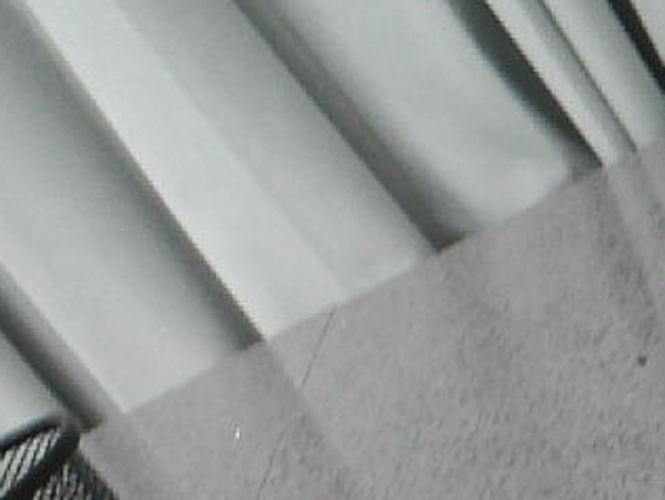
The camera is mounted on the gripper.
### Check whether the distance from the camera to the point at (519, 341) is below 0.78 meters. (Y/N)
Y.

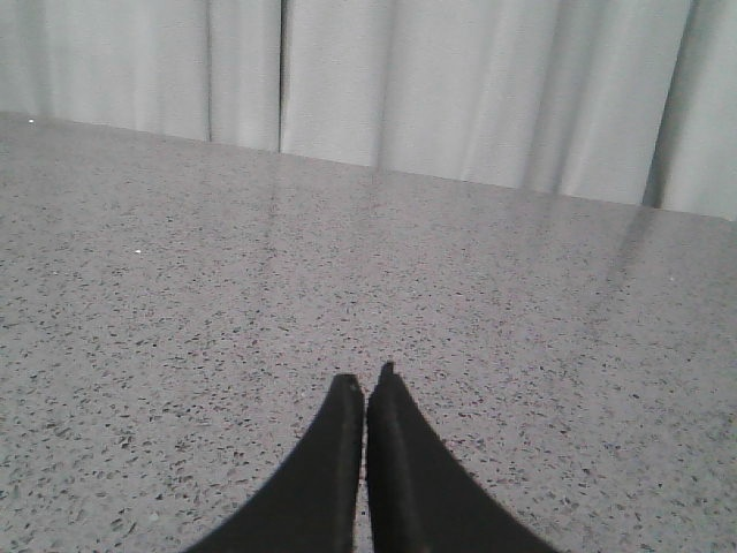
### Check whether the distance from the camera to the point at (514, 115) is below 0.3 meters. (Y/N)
N.

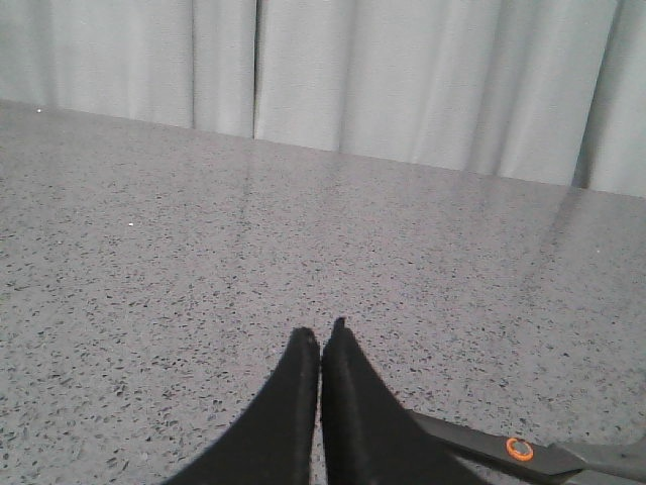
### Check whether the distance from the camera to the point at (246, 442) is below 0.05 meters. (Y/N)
N.

